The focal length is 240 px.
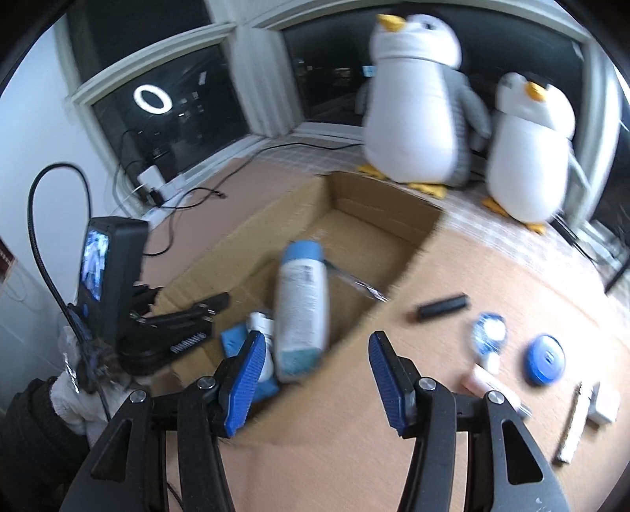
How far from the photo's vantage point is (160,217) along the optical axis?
1.434 ft

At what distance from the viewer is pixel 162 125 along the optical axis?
0.412 m

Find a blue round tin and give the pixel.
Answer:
(545,358)

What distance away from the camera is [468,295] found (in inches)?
8.26

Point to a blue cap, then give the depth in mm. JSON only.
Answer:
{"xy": [303, 251], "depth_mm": 247}

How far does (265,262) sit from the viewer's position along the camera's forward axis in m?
0.288

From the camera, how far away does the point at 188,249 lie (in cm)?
35.4

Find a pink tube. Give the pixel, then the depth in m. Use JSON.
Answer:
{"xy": [488, 384], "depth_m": 0.139}

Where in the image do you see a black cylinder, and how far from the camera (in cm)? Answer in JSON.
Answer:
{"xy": [442, 307], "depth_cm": 19.6}

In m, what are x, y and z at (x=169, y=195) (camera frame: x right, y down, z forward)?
(-0.319, -0.169, 0.441)

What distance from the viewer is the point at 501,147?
0.210m

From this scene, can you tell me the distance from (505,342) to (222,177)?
1.909ft

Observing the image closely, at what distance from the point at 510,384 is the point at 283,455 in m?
0.204

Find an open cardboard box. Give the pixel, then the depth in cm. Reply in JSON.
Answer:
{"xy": [377, 205], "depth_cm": 26.9}

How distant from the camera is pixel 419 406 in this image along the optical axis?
0.222ft

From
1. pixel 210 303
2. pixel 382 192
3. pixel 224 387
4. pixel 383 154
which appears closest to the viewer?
pixel 224 387

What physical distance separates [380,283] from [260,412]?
164mm

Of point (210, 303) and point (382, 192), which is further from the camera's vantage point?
point (382, 192)

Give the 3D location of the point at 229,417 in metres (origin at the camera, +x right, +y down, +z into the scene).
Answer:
(-0.027, 0.046, 0.064)

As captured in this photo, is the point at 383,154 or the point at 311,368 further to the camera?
the point at 383,154

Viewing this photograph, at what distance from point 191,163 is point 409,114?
20.88 inches

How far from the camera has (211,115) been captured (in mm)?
494

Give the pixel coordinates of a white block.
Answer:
(604,405)
